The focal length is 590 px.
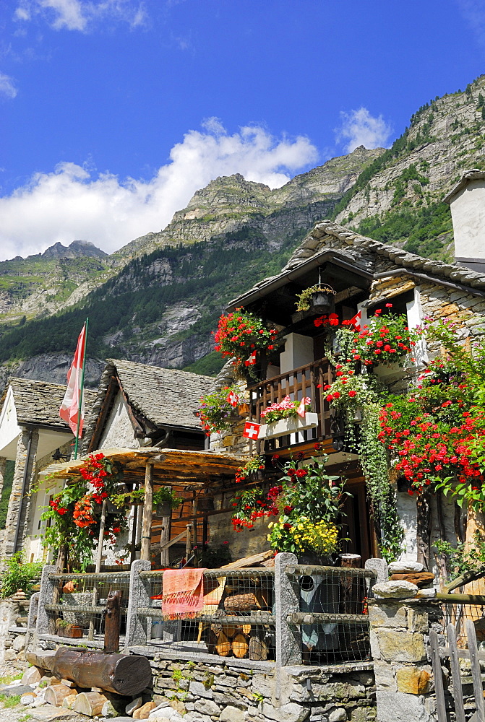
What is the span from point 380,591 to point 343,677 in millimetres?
1124

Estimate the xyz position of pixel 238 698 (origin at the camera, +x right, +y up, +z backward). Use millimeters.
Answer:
(-50, -3907, -6879)

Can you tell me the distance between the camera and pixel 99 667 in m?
8.03

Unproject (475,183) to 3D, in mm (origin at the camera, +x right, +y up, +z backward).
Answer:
(5642, 4288, -14375)

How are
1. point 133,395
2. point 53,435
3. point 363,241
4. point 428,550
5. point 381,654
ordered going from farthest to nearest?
point 53,435 > point 133,395 > point 363,241 > point 428,550 > point 381,654

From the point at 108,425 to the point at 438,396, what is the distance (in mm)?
10979

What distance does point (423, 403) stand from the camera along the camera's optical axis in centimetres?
971

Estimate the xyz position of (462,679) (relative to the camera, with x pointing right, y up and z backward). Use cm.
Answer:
(254, -369, -688)

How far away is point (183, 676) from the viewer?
7.64 m

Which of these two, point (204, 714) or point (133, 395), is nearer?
point (204, 714)

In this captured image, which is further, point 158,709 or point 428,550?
point 428,550

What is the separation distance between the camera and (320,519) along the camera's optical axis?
927 cm

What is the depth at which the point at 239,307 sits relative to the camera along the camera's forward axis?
12711 millimetres

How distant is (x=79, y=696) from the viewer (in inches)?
317

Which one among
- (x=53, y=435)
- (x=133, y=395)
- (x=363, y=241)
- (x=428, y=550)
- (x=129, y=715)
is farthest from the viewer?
(x=53, y=435)

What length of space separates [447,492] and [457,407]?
136cm

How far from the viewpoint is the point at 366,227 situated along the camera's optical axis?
6247 cm

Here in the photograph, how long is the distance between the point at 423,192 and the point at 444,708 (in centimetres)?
6532

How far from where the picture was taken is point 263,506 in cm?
1161

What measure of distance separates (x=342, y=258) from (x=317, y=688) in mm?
7253

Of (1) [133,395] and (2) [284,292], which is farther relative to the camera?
(1) [133,395]

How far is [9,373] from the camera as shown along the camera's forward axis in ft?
239

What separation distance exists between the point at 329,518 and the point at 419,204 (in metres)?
57.8
